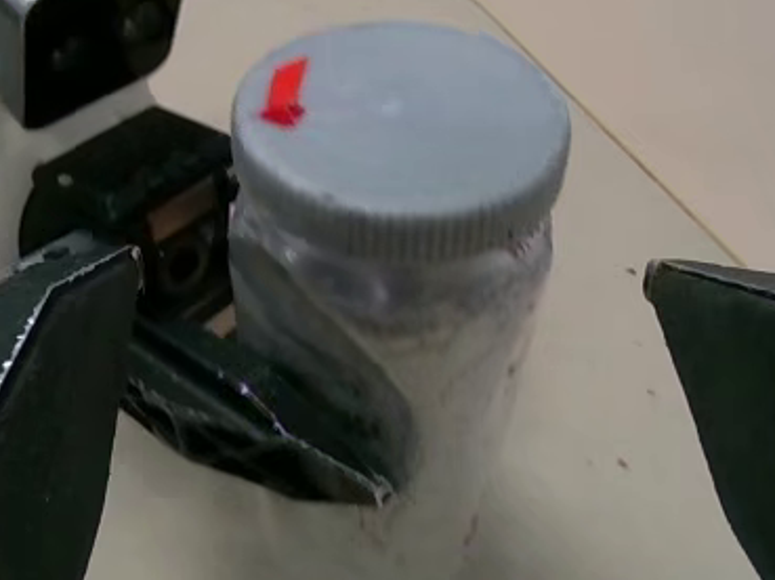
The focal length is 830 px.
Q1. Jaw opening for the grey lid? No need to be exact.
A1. The breadth of the grey lid is about 5 centimeters.

